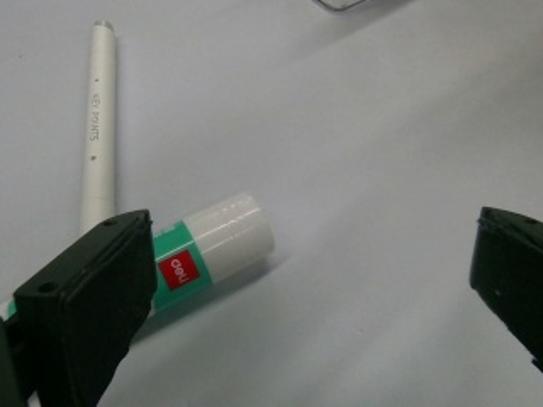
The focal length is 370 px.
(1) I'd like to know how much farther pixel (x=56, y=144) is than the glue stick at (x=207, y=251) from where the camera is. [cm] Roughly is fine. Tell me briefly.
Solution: 5 centimetres, approximately.
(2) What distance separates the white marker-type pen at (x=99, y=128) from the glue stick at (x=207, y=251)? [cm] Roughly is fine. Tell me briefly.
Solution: Straight line: 8 centimetres.
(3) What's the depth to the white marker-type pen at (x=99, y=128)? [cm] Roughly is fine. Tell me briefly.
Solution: I'd say 16 centimetres.
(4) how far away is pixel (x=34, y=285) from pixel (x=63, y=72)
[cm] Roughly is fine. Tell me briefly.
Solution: About 17 centimetres apart.
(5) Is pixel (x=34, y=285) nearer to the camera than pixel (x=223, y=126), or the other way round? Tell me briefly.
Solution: Looks like pixel (x=34, y=285).
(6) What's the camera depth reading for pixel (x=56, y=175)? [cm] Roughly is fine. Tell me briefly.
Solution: About 16 centimetres.
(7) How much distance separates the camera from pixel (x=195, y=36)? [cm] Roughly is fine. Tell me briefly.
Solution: It's roughly 22 centimetres from the lens.
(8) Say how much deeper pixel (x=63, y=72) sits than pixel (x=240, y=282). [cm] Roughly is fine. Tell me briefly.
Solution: Around 5 centimetres, I think.
